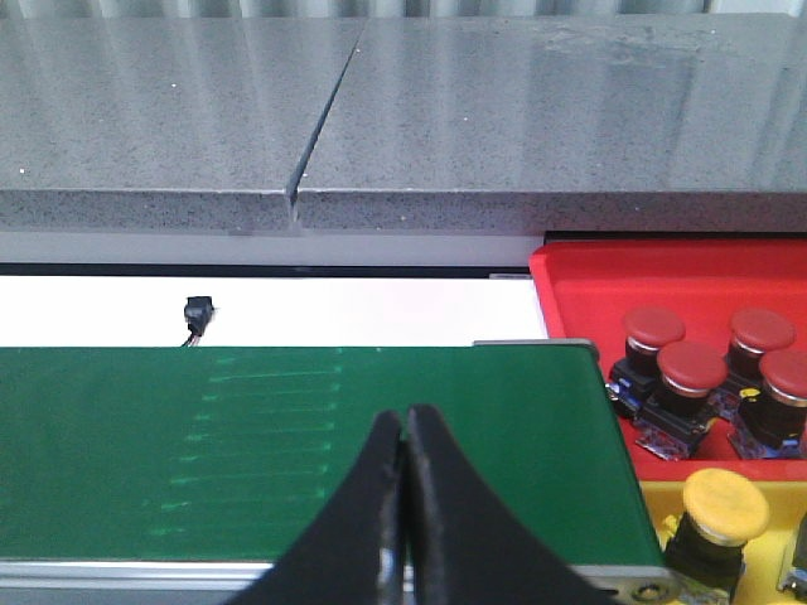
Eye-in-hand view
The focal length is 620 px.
Query: how wide would u say the red button @ [694, 366] is
Use mm. A rough figure will do.
Result: 36 mm wide.
Query: Who's farther from the camera here, the red tray @ [589, 282] or the yellow plastic tray @ [786, 497]?
Result: The red tray is the more distant one.
Query: What is the direct line distance between the yellow plastic tray @ [786, 497] and the red button @ [694, 366] (mm)? A rough figure will do.
Result: roughly 89 mm
